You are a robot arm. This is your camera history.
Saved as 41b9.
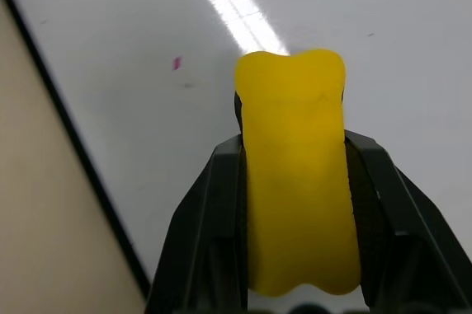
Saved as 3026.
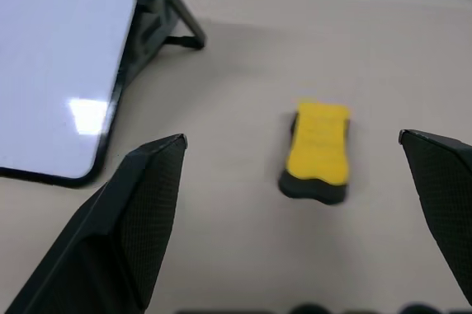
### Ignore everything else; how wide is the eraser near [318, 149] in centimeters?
3.4 centimetres

